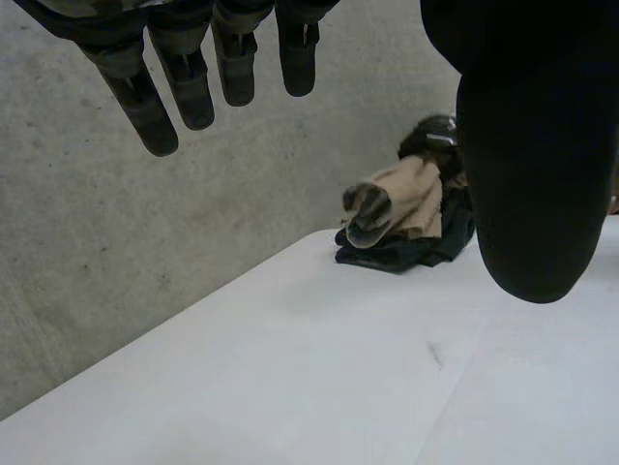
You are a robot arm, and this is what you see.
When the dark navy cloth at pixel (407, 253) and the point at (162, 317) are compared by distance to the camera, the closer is the dark navy cloth at pixel (407, 253).
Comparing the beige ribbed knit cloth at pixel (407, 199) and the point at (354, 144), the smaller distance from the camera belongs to the beige ribbed knit cloth at pixel (407, 199).
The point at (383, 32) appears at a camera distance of 51.4 inches.
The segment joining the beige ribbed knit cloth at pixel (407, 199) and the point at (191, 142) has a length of 17.6 inches.
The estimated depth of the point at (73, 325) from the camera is 23.6 inches.
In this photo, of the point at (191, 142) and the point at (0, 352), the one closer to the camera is the point at (0, 352).
